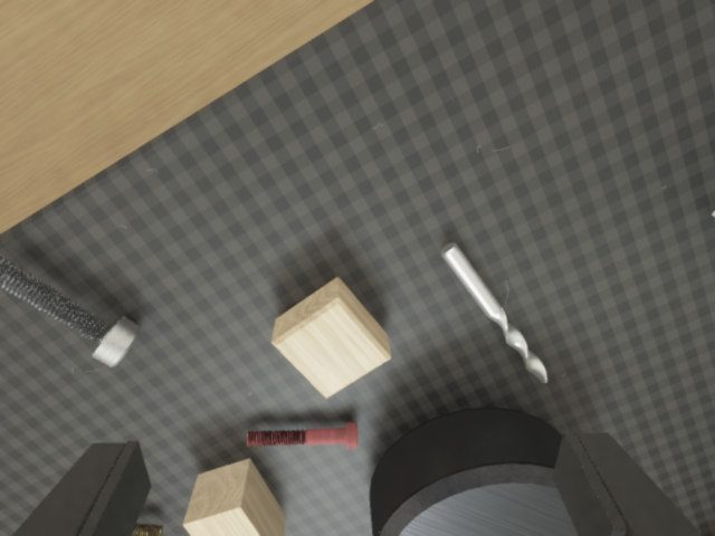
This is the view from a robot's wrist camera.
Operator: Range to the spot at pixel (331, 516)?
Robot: About 0.209 meters.
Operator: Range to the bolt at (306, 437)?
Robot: About 0.181 meters.
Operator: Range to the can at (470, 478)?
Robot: About 0.158 meters.
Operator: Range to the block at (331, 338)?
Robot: About 0.152 meters.
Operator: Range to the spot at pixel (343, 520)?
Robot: About 0.210 meters.
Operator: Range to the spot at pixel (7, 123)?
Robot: About 0.828 meters.
